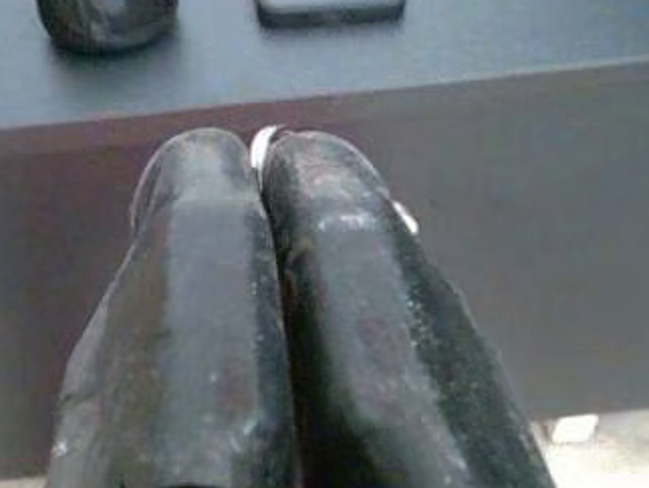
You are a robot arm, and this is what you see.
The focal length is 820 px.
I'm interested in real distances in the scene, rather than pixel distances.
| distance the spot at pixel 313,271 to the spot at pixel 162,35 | 13 inches. |
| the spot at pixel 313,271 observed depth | 3 inches. |
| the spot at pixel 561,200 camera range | 17 inches. |
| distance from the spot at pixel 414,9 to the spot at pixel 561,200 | 5 inches. |
